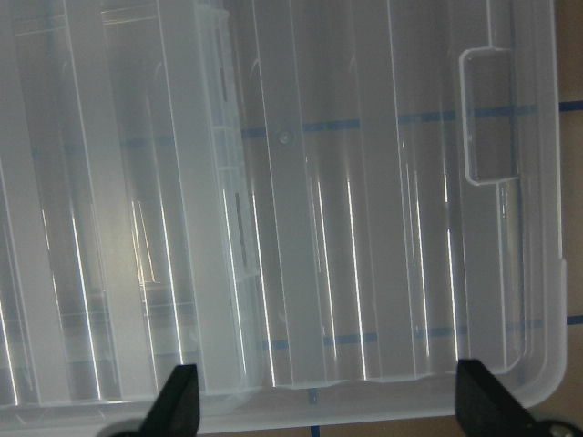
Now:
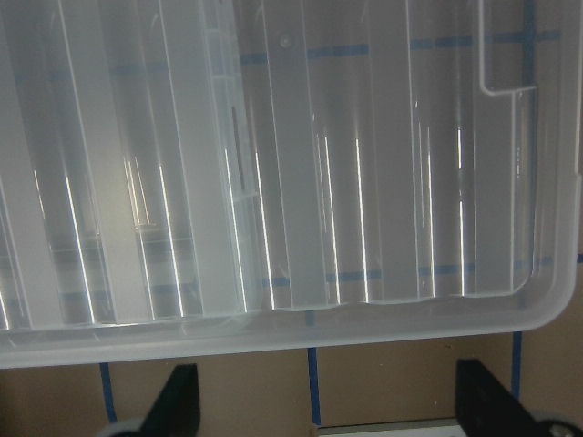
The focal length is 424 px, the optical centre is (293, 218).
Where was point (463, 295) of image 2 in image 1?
hidden
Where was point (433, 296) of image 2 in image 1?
[429, 373]
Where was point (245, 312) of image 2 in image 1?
[247, 389]
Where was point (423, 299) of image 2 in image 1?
[420, 377]
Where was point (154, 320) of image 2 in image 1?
hidden
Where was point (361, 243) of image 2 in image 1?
[358, 321]
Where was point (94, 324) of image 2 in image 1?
[100, 400]
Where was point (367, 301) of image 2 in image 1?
[365, 379]
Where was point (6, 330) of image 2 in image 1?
[15, 405]
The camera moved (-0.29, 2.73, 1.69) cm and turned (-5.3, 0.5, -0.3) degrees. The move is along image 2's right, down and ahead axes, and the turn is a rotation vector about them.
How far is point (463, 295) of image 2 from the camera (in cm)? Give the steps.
In image 1: hidden, so can't triangulate
Depth ≈ 27.9 cm
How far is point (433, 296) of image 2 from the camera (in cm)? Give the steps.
In image 1: (429, 373)
Lens distortion: small
With the camera's turn undone = (429, 373) rotated by (5.3, -0.5, 0.3) degrees = (420, 330)
Parallax in y = 330 − 296 = 34 px
Pixels from centre = 330 − 218 = 112 px
Depth = (focal length × move down − pixels from centre × move ahead) / parallax = (424 × 2.73 − 112 × 1.69) / 34 = (1157.52 − 189.28) / 34 = 968.24 / 34 = 28.5 cm
